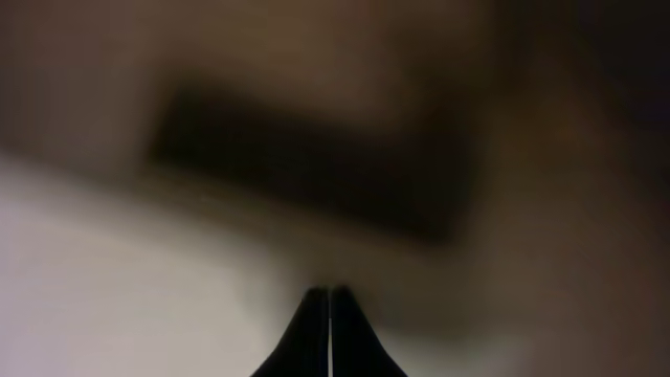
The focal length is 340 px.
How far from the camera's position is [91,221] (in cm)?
16.3

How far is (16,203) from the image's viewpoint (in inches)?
6.26
